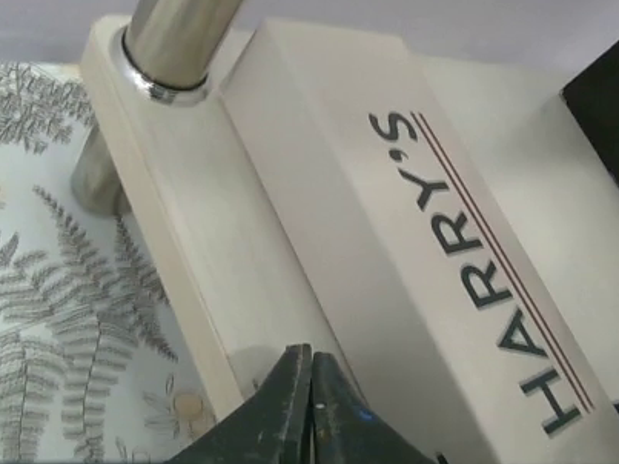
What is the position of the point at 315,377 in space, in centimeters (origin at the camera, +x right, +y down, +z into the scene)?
(0.1, 2.9, 12.0)

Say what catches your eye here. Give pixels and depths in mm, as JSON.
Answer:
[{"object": "pale wooden shelf", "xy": [183, 241], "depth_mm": 150}]

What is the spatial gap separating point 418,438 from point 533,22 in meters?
0.416

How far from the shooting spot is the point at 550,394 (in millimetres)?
142

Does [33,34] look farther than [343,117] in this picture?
Yes

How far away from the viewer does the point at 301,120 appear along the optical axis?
160 millimetres

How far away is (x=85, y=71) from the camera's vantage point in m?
0.177

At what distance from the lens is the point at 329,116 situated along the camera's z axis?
0.159 meters

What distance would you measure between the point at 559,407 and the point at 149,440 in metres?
0.124

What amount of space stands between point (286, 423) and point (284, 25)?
11.7 centimetres

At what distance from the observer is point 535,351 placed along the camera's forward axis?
0.485ft

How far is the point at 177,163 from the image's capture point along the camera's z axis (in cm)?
16.2

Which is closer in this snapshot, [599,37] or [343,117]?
[343,117]

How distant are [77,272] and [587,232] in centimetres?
22.1

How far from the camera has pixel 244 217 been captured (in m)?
0.163

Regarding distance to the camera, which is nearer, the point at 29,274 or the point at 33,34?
the point at 29,274

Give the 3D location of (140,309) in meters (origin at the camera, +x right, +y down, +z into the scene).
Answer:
(-0.060, 0.027, 0.212)

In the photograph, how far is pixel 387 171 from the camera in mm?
158
